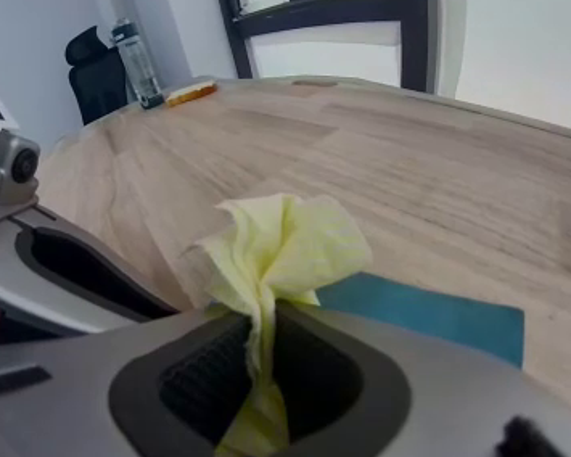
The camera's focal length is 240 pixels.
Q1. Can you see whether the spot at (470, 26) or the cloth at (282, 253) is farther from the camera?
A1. The spot at (470, 26).

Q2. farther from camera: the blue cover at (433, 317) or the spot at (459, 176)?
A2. The spot at (459, 176).

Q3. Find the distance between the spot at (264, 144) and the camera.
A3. About 276 mm.

